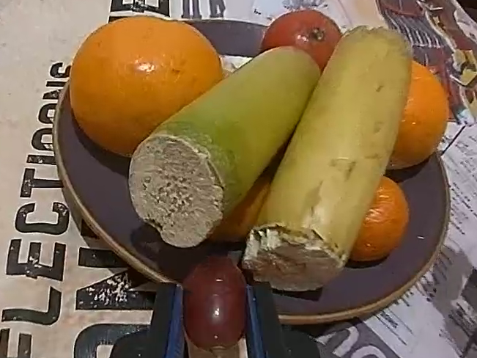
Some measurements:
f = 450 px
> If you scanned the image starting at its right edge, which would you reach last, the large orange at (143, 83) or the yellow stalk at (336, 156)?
The large orange
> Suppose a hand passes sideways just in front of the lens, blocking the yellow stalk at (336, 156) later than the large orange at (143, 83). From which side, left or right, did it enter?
Left
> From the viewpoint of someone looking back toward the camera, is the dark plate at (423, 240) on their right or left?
Left
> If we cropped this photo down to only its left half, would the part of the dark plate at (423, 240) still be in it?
No
